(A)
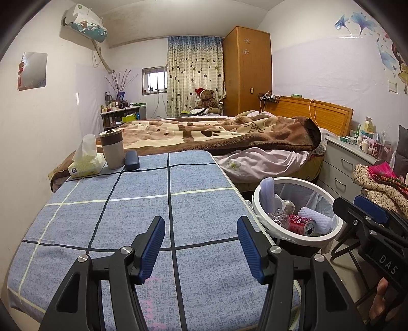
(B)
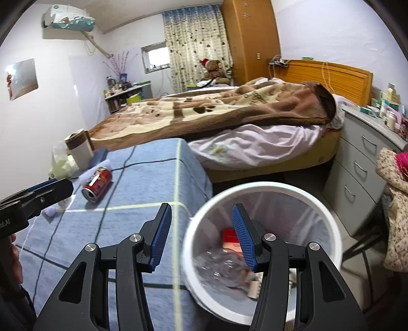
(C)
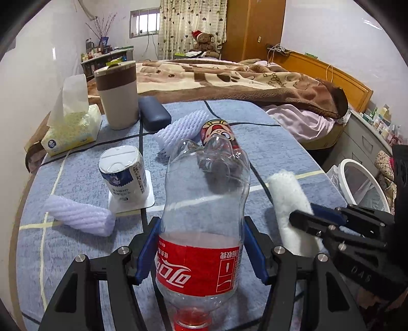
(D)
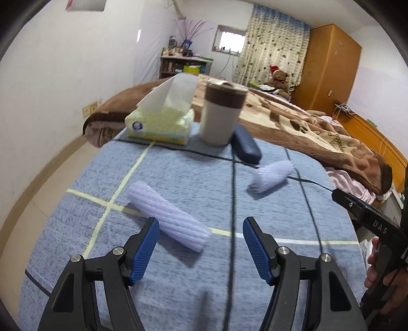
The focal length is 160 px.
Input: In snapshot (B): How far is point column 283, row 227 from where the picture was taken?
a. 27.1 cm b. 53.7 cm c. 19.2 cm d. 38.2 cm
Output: a. 27.1 cm
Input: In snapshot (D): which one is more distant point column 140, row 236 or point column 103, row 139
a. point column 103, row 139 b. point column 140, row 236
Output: a. point column 103, row 139
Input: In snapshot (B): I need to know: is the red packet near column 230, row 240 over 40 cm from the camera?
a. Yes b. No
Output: b. No
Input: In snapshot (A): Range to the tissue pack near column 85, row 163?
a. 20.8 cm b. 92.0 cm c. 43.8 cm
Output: c. 43.8 cm
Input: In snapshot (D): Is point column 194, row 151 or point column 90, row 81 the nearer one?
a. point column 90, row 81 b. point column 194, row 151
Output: b. point column 194, row 151
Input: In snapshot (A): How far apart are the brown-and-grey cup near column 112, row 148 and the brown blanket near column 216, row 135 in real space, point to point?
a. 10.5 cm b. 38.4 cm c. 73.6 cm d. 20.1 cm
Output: c. 73.6 cm
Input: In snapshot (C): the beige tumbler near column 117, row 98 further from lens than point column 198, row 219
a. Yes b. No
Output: a. Yes
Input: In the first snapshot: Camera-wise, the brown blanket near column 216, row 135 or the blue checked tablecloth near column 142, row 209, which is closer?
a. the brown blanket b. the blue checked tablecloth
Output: b. the blue checked tablecloth
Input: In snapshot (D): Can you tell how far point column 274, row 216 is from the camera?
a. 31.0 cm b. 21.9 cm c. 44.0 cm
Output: b. 21.9 cm
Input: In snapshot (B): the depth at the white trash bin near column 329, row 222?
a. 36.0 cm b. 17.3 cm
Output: b. 17.3 cm
